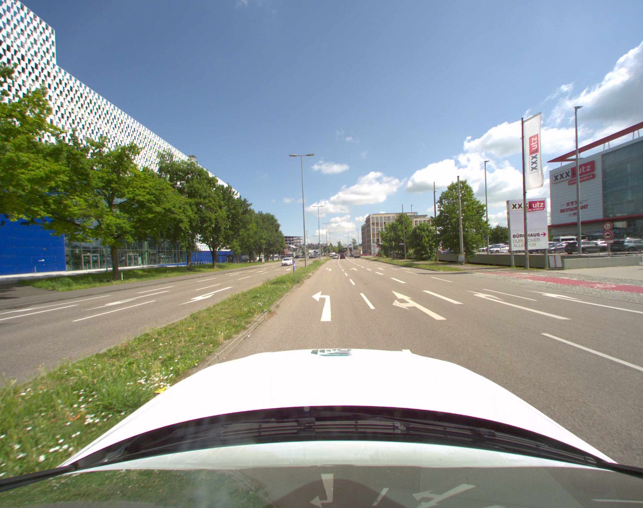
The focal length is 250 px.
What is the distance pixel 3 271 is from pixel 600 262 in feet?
181

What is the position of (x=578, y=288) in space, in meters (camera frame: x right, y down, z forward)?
(11.10, 1.48, 10.39)

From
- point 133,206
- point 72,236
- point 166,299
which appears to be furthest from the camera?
point 133,206

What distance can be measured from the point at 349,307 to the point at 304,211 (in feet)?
65.9

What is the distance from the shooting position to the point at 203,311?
6.65m

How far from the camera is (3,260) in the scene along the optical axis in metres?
27.9

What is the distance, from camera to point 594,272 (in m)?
14.8

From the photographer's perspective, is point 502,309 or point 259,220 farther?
point 259,220

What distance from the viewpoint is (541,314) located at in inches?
243

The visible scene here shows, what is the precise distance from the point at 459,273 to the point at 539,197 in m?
9.59

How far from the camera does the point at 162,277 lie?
88.3ft

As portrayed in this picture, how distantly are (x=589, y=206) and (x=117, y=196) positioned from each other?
106 metres

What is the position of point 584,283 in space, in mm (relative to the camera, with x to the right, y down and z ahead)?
(12525, 1402, 11464)

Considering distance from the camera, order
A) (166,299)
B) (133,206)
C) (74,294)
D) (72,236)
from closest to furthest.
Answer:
(166,299)
(74,294)
(72,236)
(133,206)

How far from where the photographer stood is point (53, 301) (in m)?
12.9

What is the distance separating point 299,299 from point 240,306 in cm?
229

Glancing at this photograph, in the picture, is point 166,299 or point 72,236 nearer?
point 166,299

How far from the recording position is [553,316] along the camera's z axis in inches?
236

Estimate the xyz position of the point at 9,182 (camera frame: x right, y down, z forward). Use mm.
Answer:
(-13880, -3159, 11479)

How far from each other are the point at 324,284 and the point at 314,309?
21.2ft

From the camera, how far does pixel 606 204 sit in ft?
212

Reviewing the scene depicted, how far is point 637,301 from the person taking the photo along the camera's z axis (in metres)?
7.76

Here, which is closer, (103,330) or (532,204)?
(103,330)
